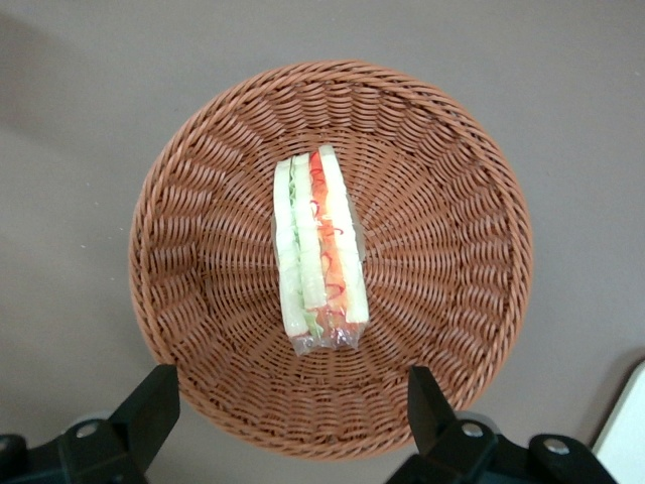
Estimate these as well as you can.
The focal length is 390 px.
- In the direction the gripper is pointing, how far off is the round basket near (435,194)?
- 0.169 meters from the fingertips.
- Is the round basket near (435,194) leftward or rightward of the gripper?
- From what I can see, right.
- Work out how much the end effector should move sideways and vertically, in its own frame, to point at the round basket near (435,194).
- Move 0.103 meters right and 0.069 meters up.
